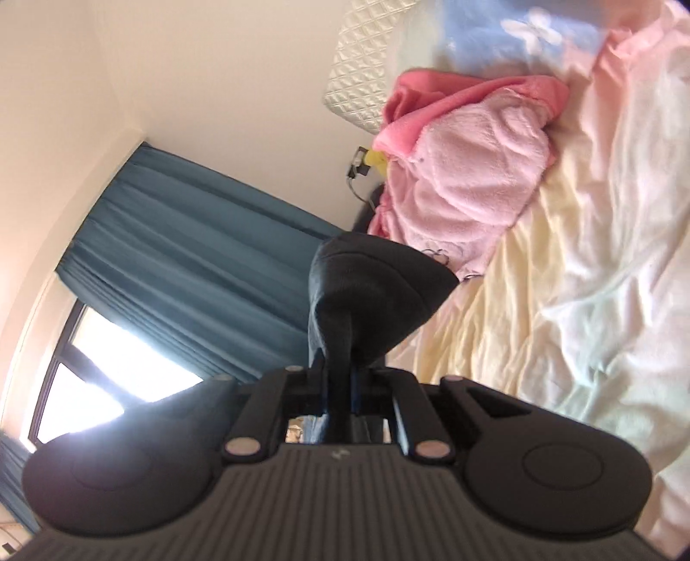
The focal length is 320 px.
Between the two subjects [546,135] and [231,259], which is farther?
[231,259]

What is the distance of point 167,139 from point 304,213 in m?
1.094

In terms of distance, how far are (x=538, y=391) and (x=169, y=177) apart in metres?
2.272

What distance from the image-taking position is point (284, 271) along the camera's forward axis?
1.899 metres

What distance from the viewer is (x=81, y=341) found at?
1665mm

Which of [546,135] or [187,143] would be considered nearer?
[546,135]

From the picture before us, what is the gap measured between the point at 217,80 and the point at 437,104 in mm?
1369

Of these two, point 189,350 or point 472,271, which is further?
point 189,350

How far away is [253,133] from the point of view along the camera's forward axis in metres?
1.557

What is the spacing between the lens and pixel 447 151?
362mm

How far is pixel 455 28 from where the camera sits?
0.301 metres

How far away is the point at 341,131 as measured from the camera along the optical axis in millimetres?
1346

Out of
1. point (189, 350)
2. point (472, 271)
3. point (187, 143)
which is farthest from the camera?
point (187, 143)

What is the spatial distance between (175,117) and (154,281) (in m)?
0.997

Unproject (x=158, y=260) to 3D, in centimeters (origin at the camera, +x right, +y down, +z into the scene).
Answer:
(-108.3, -10.6, 172.6)

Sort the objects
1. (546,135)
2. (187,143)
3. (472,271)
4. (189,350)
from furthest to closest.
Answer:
(187,143) → (189,350) → (472,271) → (546,135)

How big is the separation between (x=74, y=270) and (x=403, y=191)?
2.068 m

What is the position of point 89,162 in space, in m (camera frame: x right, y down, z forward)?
(-1.700, -0.792, 1.608)

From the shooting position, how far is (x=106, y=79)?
1360 mm

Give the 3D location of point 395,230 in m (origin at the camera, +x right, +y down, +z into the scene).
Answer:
(0.106, -0.086, 0.582)

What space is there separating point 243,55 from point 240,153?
2.282 feet

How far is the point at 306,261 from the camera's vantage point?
6.400ft

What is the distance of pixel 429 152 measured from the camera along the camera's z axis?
0.387 m
